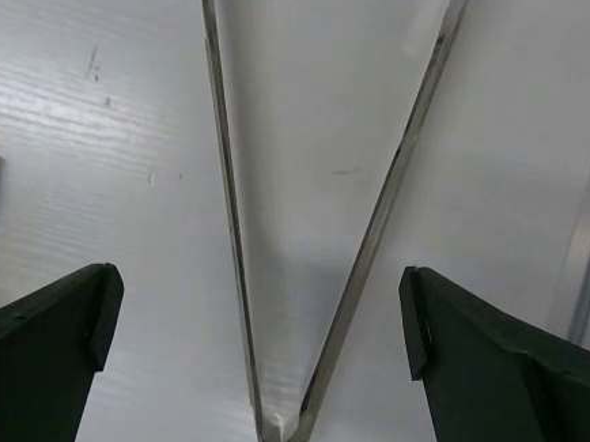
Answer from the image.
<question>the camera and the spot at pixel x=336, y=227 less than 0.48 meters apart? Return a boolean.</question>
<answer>true</answer>
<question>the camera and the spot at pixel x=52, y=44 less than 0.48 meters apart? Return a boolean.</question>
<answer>true</answer>
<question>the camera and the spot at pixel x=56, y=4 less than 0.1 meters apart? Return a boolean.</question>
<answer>false</answer>
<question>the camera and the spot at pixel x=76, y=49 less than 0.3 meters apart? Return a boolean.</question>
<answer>true</answer>
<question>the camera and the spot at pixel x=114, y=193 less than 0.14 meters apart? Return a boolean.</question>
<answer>false</answer>
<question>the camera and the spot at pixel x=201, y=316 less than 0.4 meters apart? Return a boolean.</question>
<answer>true</answer>
